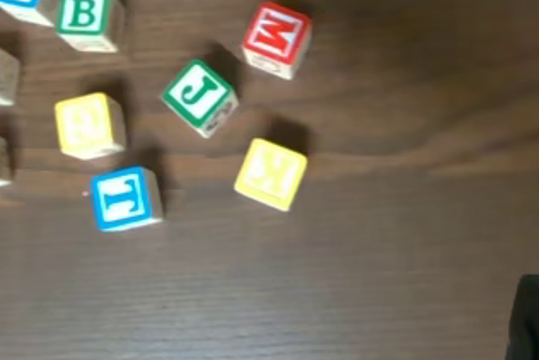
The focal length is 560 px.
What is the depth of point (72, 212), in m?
0.337
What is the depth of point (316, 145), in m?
0.320
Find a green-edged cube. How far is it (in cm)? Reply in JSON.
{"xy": [92, 12], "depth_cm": 32.4}
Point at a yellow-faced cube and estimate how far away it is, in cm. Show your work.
Position in the image: (89, 115)
Opposite edges: (59, 134), (122, 119)
Size in the image = sqrt((122 - 59)^2 + (134 - 119)^2) = 65 px
True size ≈ 3.7 cm
Depth = focal length * true size / size in the image = 560 * 3.7 / 65 = 31.9 cm
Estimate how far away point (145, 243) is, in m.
0.327
